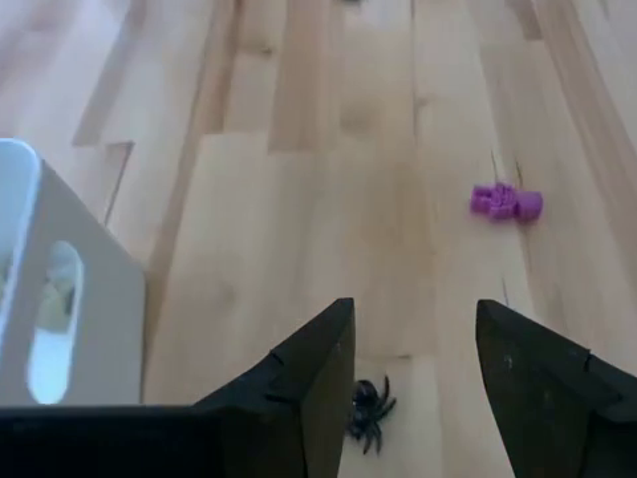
Work out how far the purple toy at (504,203) is from the tiny black toy spider at (372,405). Answer in centimeters. Just the number.
11.2

For a two-finger grasp, how wide is the purple toy in centimeters? Just the number.
1.8

Say the depth of the purple toy. Answer in centimeters. Just the number.
20.9

